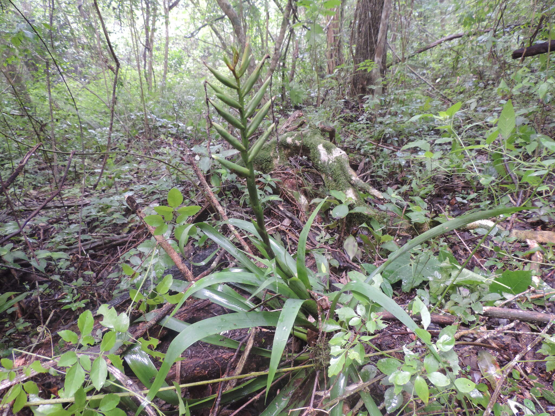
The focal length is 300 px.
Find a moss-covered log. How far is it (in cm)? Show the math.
Location: (318, 157)
Endpoints: (268, 142), (380, 193)
Size in pixels = sqrt((380 - 268)**2 + (193 - 142)**2) = 123 px
Physical size ~ 69.4 cm
Distance from the camera = focal length * physical size / size in pixels = 300 * 69.4 / 123 = 169.3 cm
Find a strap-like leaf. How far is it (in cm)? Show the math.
Location: (444, 229)
Endpoints: (365, 279), (527, 206)
Size in pixels = sqrt((527 - 365)**2 + (279 - 206)**2) = 178 px
Physical size ~ 42.2 cm
Distance from the camera = focal length * physical size / size in pixels = 300 * 42.2 / 178 = 71.1 cm
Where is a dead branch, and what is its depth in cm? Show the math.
Location: (434, 45)
Endpoints: (386, 65), (490, 29)
Size in pixels = sqrt((490 - 386)**2 + (65 - 29)**2) = 110 px
Physical size ~ 113.2 cm
Distance from the camera = focal length * physical size / size in pixels = 300 * 113.2 / 110 = 308.7 cm
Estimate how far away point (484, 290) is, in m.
0.808
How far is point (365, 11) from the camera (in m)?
2.886
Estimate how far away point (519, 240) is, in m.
1.179
